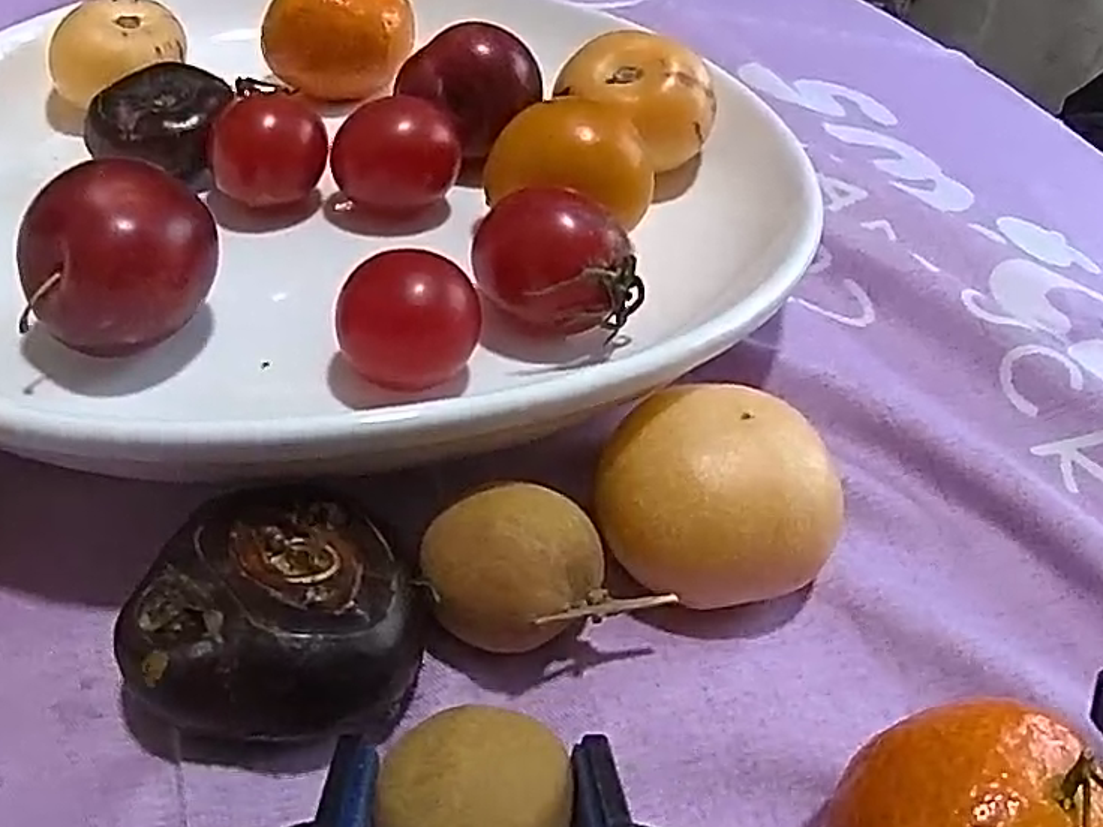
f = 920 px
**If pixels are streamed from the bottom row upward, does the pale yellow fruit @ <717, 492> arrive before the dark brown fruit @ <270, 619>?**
No.

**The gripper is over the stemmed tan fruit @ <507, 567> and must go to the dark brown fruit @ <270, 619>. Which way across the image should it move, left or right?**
Left.

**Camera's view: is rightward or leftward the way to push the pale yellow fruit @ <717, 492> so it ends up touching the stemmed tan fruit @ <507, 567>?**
Leftward.

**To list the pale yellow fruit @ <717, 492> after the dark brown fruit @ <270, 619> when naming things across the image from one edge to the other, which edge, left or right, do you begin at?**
Left.

